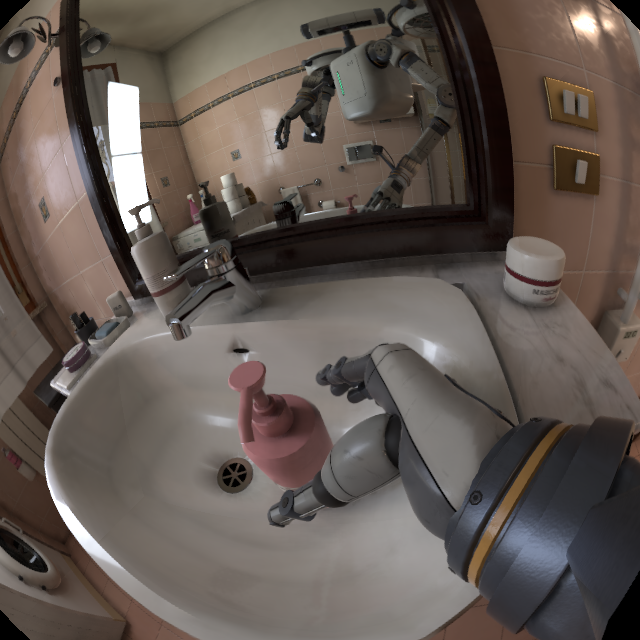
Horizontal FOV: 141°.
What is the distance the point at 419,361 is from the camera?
0.113m

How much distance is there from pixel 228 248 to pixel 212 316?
0.394ft

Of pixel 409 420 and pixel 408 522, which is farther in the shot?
pixel 408 522

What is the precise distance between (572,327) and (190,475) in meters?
0.532

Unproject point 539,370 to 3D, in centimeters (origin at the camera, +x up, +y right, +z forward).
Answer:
(-4.7, 20.4, 17.8)

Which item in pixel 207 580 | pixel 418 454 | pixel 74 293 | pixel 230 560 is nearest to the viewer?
pixel 418 454

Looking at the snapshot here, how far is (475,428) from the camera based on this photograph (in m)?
0.063

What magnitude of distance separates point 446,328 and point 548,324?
0.457ft

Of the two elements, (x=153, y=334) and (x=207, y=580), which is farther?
(x=153, y=334)

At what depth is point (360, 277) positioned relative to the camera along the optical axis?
0.403 metres

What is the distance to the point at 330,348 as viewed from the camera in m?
0.300

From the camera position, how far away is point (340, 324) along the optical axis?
0.285 m

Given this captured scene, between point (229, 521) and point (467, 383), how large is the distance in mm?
298

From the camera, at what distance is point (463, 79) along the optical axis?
0.198 m

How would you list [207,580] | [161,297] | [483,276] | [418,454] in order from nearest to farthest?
[418,454] → [207,580] → [483,276] → [161,297]

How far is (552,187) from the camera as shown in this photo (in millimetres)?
270

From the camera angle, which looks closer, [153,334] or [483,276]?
[483,276]

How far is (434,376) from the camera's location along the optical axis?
0.098 metres

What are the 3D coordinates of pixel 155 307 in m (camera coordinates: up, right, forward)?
(0.030, -0.394, 0.537)

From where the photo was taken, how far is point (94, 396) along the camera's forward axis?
0.312m

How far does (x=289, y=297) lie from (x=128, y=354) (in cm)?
31.3

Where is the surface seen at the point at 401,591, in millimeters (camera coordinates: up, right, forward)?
(-175, 52, 95)

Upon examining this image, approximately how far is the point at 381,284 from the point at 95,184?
0.647 m
